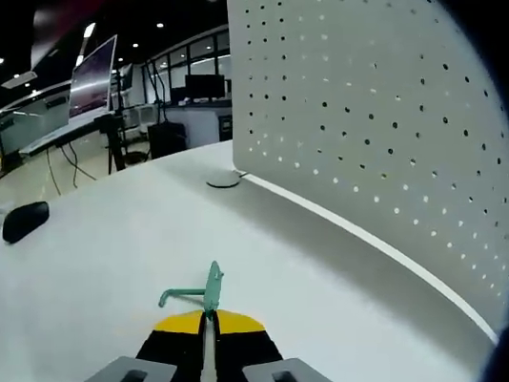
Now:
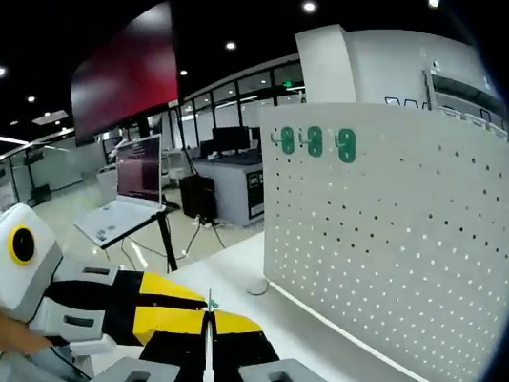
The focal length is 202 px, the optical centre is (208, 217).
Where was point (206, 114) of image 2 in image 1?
[181, 69]
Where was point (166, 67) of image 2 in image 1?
out of view
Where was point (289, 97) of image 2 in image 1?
hidden
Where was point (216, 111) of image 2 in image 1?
[192, 67]
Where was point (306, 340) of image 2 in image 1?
[323, 250]
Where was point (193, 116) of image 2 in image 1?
[167, 72]
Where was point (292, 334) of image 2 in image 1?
[294, 240]
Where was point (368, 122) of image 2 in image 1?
out of view
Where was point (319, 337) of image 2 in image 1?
[344, 247]
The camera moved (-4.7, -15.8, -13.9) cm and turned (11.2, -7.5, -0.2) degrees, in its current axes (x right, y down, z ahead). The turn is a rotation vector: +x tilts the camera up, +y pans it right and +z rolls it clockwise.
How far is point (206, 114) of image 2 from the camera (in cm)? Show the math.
Same point in image 1: (181, 69)
Lens distortion: too large to triangulate
Depth ~ 478.0 cm
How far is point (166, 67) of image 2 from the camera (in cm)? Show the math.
Same point in image 1: out of view, so can't triangulate
Depth ~ 39.1 cm
